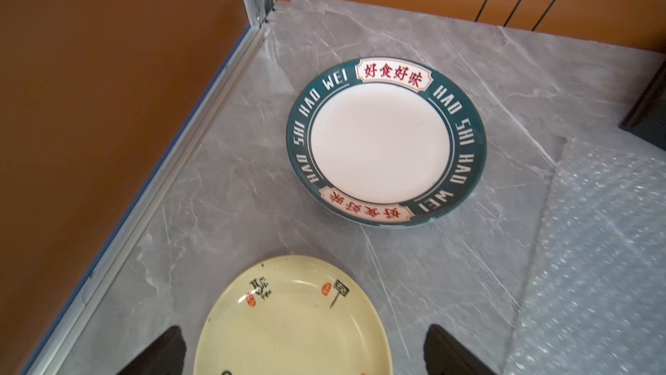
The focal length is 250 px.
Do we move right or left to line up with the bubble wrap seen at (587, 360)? Looks like right.
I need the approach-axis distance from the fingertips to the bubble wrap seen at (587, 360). Roughly 5.3 cm ahead of the tips.
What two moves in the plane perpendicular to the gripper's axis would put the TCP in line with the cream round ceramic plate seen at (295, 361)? Go 0.8 cm to the left and 11.1 cm down.
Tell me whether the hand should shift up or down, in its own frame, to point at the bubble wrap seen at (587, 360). To aim directly at the bubble wrap seen at (587, 360), the end effector must shift, in its own frame, down.
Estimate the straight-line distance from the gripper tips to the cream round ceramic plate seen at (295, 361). 12.7 cm, roughly.
